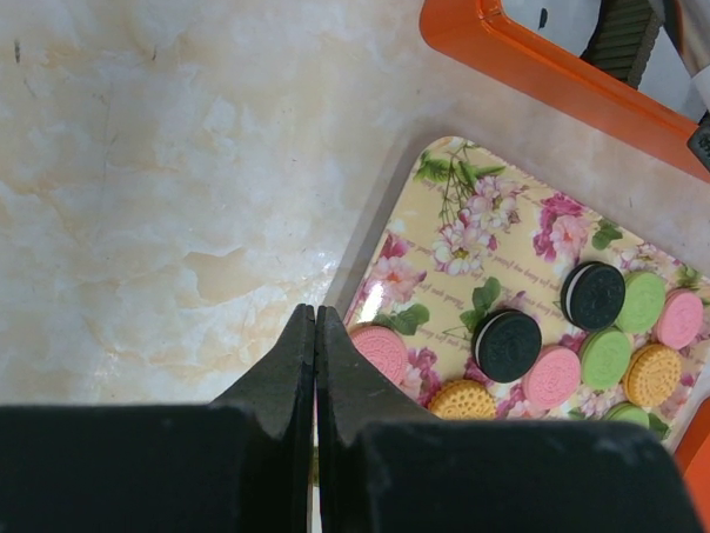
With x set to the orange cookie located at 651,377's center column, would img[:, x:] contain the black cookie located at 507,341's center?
no
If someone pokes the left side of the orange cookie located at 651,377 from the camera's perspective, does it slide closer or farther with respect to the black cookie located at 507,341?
farther
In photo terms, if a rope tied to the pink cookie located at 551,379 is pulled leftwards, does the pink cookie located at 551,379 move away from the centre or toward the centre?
toward the centre
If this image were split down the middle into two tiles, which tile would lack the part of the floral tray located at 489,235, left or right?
left
